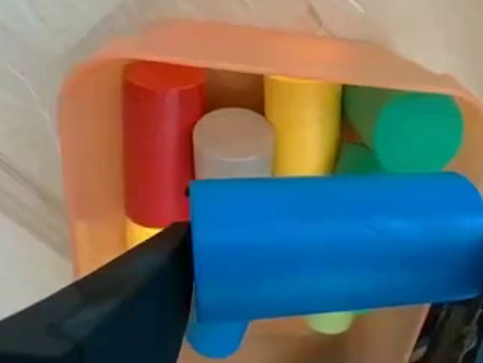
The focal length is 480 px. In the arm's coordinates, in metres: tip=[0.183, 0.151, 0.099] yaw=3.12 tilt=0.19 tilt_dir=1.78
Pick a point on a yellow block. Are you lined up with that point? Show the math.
Yellow block: pixel (302, 101)
Where the gripper would land: (344, 240)
Error right in the picture: about -0.006 m
Error up in the picture: about 0.000 m
Picture right, in the arm's axes = (cos(yaw), sin(yaw)) = (cos(3.12), sin(3.12)) = (-1.000, 0.022)
Picture up, in the arm's axes = (-sin(yaw), cos(yaw)) = (-0.022, -1.000)
Move = error right * picture right + error up * picture up = -0.006 * (-1.000, 0.022) + 0.000 * (-0.022, -1.000) = (0.006, 0.000) m
New position = tip + move = (0.183, 0.151) + (0.006, 0.000) = (0.189, 0.151) m
Length of the move = sqrt(0.006^2 + 0.000^2) = 0.006 m
Lined up (within 0.02 m)? 0.006 < 0.02, so yes
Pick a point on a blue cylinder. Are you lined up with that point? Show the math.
Blue cylinder: pixel (341, 243)
Where the gripper would land: (344, 240)
Error right in the picture: about -0.002 m
Error up in the picture: about 0.010 m
Picture right, in the arm's axes = (cos(yaw), sin(yaw)) = (cos(3.12), sin(3.12)) = (-1.000, 0.022)
Picture up, in the arm's axes = (-sin(yaw), cos(yaw)) = (-0.022, -1.000)
Move = error right * picture right + error up * picture up = -0.002 * (-1.000, 0.022) + 0.010 * (-0.022, -1.000) = (0.002, -0.010) m
New position = tip + move = (0.183, 0.151) + (0.002, -0.010) = (0.185, 0.141) m
Length of the move = sqrt(0.002^2 + (-0.010)^2) = 0.010 m
Lined up (within 0.02 m)? 0.010 < 0.02, so yes
